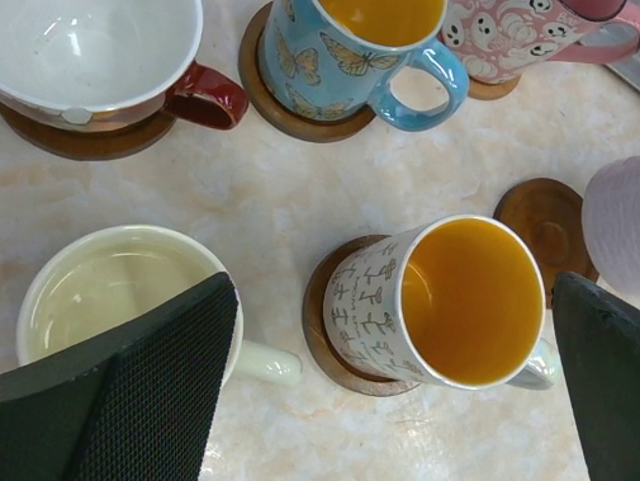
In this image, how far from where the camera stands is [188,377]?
0.393ft

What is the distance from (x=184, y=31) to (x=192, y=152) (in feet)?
0.298

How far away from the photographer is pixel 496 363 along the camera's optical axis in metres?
0.276

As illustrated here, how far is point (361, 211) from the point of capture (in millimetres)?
394

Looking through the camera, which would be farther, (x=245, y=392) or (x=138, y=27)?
(x=245, y=392)

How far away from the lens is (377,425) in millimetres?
372

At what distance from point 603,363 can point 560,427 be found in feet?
1.179

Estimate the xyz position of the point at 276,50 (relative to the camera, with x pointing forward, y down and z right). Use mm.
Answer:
(332, -115, -26)

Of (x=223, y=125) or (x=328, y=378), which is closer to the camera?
(x=223, y=125)

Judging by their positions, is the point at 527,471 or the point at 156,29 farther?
the point at 527,471

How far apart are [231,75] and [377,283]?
190 millimetres

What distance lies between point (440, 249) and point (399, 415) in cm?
12.9

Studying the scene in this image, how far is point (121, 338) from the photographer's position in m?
0.104

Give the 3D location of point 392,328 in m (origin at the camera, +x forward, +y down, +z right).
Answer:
(0.259, 0.041, 0.035)

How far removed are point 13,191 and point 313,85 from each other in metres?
0.180

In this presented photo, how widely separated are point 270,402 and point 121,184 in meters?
0.162

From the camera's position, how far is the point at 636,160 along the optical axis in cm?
35.1

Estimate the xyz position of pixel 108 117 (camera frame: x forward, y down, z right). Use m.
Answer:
(0.274, -0.059, -0.100)

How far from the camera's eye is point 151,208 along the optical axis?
0.351 metres

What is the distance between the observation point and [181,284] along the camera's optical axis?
344mm

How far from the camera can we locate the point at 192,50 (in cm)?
27.9

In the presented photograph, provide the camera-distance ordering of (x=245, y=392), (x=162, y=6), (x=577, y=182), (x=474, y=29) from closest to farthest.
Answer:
(x=162, y=6) → (x=245, y=392) → (x=474, y=29) → (x=577, y=182)

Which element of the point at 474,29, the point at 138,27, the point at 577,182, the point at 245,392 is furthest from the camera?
the point at 577,182
